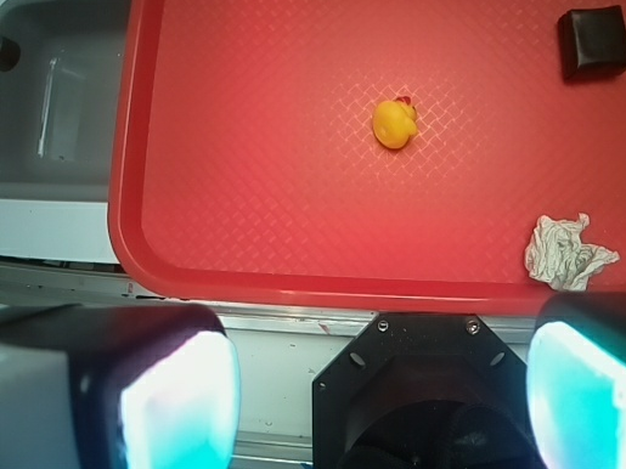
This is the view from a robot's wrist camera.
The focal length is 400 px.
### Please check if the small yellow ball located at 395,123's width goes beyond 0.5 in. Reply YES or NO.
YES

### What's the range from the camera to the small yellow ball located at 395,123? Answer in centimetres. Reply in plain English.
The distance from the camera to the small yellow ball located at 395,123 is 27.6 cm.

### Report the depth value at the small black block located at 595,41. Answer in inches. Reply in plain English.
In this image, the depth of the small black block located at 595,41 is roughly 10.9 in.

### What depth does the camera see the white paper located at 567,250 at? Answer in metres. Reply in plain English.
The white paper located at 567,250 appears at a camera distance of 0.260 m.

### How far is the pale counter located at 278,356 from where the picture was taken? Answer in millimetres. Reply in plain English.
The pale counter located at 278,356 is at a depth of 288 mm.

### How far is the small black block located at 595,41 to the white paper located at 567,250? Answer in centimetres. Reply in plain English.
The actual distance between the small black block located at 595,41 and the white paper located at 567,250 is close to 15.0 cm.

